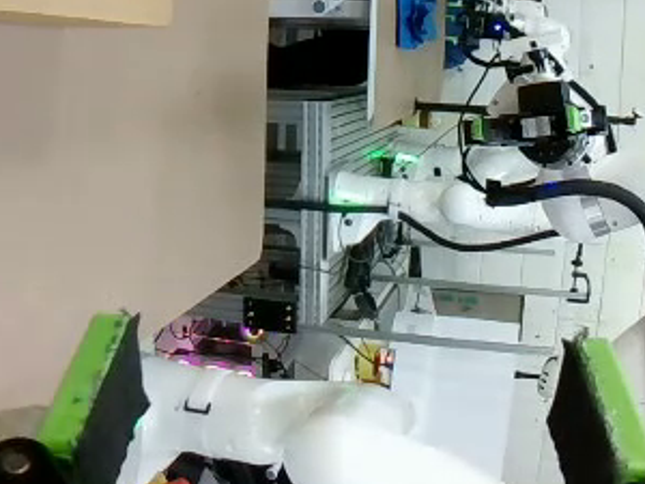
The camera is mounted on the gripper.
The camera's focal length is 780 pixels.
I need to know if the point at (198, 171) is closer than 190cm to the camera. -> Yes
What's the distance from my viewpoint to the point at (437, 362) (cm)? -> Around 212.0cm.
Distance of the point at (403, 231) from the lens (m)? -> 2.490m, roughly.
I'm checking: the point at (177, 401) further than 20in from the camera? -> Yes
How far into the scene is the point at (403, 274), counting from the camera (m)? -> I'd say 2.702m.
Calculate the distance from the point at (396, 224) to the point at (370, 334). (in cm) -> Best guess: 46.4cm.
